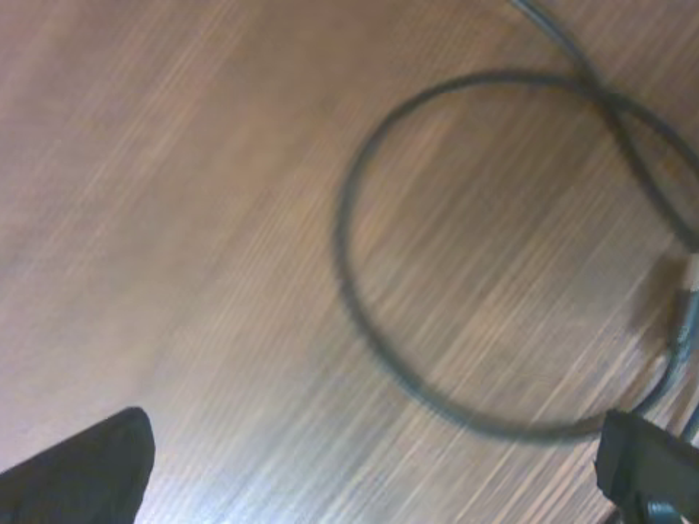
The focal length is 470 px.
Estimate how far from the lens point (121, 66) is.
226 mm

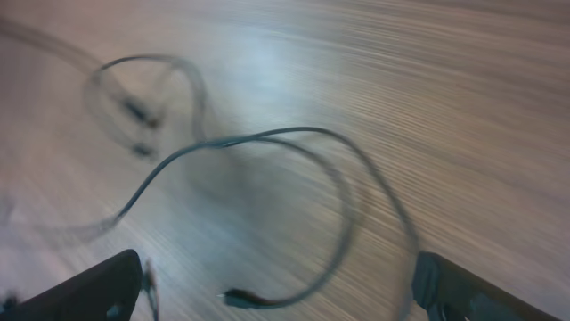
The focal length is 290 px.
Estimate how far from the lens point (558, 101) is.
174 mm

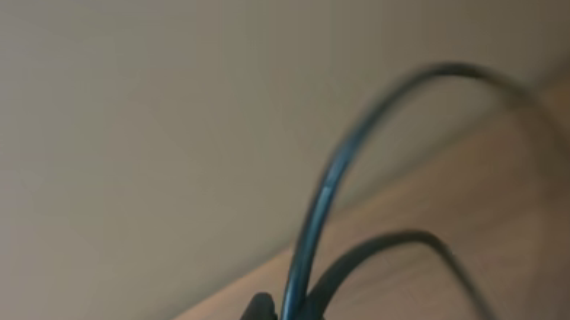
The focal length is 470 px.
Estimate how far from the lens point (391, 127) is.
553 mm

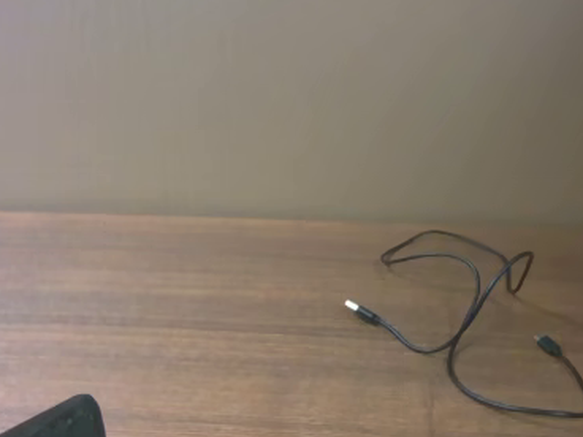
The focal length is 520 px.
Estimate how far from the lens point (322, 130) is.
601 mm

